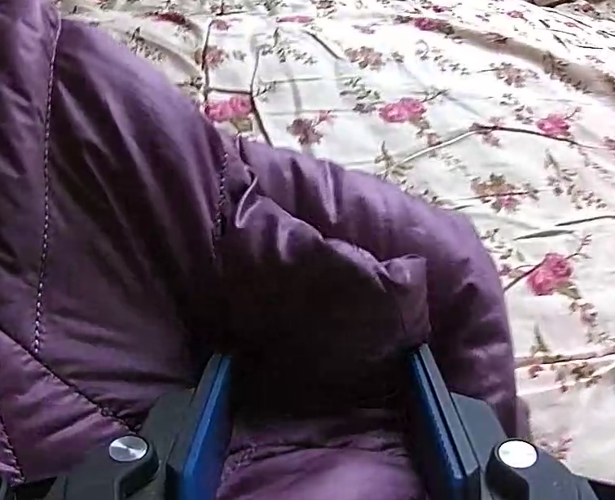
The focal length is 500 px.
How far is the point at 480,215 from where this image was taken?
0.733 ft

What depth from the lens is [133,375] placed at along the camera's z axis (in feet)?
0.308

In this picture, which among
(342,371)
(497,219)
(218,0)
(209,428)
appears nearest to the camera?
(209,428)

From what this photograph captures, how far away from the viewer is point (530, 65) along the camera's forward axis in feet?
1.031

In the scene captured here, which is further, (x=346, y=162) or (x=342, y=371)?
(x=346, y=162)

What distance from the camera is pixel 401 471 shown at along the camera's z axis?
3.52 inches

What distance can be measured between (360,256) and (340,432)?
0.122 feet

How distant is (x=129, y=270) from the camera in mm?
99

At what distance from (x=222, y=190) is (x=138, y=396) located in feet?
0.152

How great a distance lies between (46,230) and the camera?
91mm

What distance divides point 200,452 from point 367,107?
0.221 metres

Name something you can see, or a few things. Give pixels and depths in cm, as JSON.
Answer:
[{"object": "cream flowered quilt", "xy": [603, 199], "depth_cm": 24.0}]

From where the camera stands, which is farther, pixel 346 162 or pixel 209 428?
pixel 346 162

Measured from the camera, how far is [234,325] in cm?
10.3

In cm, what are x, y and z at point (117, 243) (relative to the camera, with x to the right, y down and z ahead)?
(-3.9, -0.1, 9.8)

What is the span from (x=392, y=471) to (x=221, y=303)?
4.8 centimetres

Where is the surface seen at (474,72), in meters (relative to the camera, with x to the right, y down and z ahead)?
(0.108, -0.114, 0.296)

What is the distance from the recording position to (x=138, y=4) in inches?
16.80
